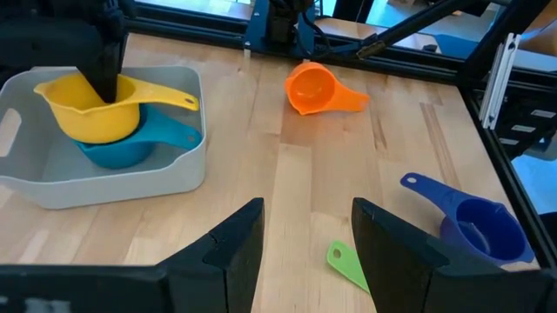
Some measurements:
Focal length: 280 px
Question: left or right: which way does the purple cup at (474,227) go to reach the orange cup at (318,87)?
Answer: left

Question: in the frame, does the teal cup at (130,149) sit left or right of the orange cup at (318,87)?
Answer: left

Question: Quick one: in the image, is the yellow cup at (91,109) down or up from the purple cup at (474,227)?
Answer: up

